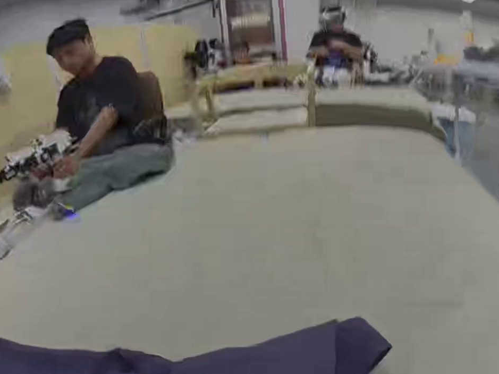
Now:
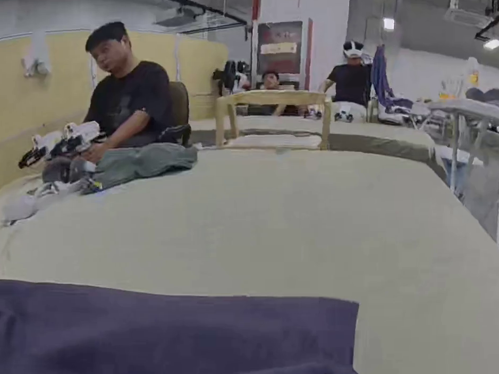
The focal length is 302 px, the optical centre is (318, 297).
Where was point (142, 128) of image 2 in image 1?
[113, 125]
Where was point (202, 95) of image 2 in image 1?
[174, 79]
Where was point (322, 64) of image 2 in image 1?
[297, 31]
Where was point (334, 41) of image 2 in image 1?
[307, 8]
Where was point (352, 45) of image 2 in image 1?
[327, 9]
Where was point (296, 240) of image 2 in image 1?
[299, 264]
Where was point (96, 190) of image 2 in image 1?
[69, 213]
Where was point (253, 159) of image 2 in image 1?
[236, 149]
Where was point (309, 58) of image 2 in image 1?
[283, 26]
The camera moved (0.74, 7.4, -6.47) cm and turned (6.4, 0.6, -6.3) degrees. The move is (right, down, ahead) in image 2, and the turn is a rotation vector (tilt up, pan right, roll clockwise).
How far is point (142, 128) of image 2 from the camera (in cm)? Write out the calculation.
In image 1: (113, 125)
Lens distortion: too large to triangulate
Depth ≈ 107.5 cm
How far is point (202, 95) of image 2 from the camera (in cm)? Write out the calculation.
In image 1: (174, 79)
Lens distortion: too large to triangulate
Depth ≈ 258.5 cm
